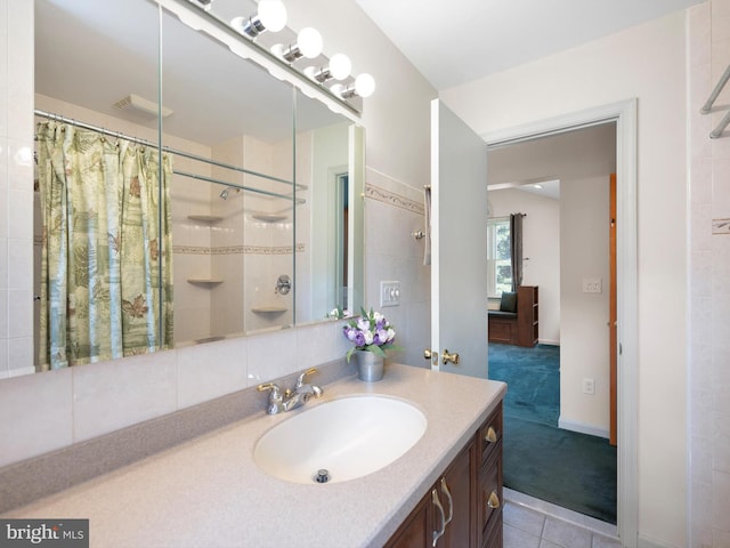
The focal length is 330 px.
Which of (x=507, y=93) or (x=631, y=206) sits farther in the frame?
(x=507, y=93)

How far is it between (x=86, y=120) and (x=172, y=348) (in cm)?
51

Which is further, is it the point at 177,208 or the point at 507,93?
the point at 507,93

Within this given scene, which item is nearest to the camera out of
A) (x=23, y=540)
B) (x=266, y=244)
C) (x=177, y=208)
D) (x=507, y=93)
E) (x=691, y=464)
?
(x=23, y=540)

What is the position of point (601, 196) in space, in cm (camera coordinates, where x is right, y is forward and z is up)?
(190, 269, 62)

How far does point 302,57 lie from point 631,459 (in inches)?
85.6

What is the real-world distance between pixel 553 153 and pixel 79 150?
126 inches

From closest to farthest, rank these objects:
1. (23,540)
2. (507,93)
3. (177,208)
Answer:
(23,540) < (177,208) < (507,93)

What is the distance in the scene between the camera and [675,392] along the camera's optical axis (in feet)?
4.80

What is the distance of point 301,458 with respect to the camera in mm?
918

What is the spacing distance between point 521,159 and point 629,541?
9.03 feet

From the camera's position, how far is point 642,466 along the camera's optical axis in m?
1.52

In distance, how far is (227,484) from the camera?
0.61 meters

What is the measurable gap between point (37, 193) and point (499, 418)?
1.36 m

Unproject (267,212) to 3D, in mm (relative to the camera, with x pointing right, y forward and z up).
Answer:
(-313, 1073, 196)

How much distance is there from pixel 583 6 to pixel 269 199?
62.0 inches

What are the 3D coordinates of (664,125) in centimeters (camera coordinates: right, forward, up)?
(133, 149, 66)

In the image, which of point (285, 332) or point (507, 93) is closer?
point (285, 332)

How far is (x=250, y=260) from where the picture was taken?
101cm

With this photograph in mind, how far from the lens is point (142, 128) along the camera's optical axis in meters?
0.77

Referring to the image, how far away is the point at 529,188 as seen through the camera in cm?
543

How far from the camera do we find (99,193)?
69cm

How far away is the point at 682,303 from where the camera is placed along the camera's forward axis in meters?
1.45
